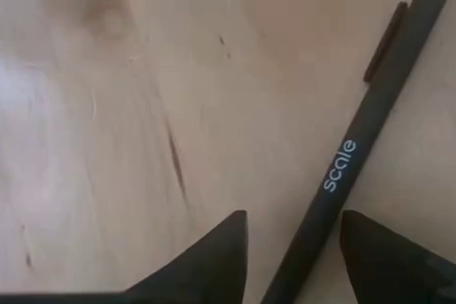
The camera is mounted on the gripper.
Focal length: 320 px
<question>Compute the left/right, up/down and forward/back components of the move to the black pen at (346, 161), in the hand frame.
(A) 13mm right, 26mm down, 5mm back
(B) 13mm right, 26mm up, 5mm back</question>
<answer>(B)</answer>
